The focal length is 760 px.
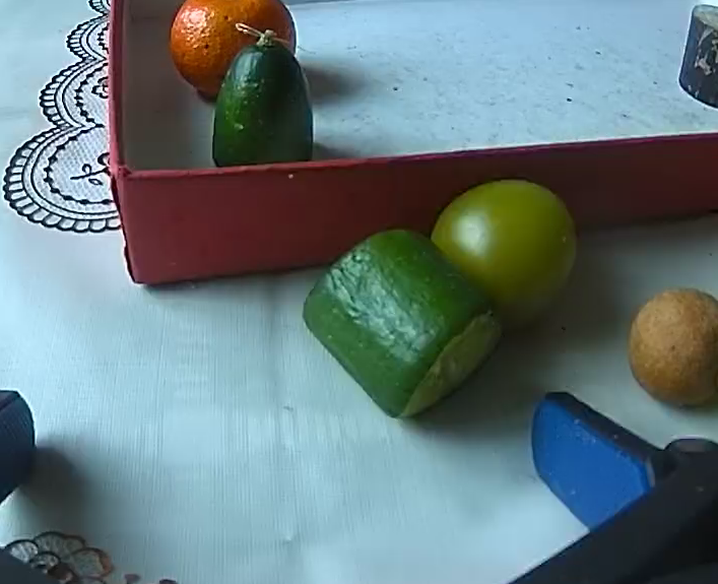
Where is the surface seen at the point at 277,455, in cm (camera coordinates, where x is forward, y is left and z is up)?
(15.0, 1.6, -3.3)

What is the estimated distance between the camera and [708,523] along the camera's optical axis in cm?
8.4

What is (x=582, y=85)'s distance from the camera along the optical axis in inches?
11.13

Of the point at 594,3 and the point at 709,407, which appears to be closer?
the point at 709,407

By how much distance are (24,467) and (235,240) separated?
0.243 feet

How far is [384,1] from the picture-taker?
0.328 metres

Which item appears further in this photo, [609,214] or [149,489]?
[609,214]

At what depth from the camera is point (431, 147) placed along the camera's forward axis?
23.8 centimetres

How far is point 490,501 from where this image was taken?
144mm

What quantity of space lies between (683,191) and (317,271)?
0.362 ft

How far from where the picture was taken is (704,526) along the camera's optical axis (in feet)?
0.273

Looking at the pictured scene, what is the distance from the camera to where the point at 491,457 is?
0.502ft

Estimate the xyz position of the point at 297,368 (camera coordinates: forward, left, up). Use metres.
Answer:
(0.169, 0.014, -0.017)

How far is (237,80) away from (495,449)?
0.396 ft

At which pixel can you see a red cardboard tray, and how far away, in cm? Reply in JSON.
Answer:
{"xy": [407, 199], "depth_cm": 18.1}

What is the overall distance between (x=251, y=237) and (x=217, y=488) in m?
0.063

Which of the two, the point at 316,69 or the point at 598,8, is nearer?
the point at 316,69

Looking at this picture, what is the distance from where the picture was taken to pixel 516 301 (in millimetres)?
167
